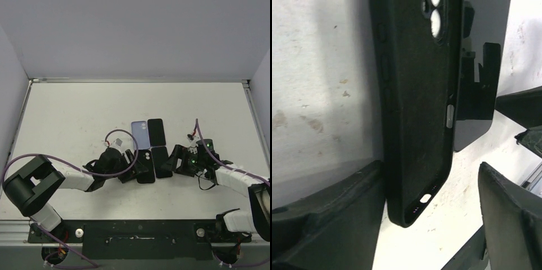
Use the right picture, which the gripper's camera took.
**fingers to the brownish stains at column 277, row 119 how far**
0.083 meters

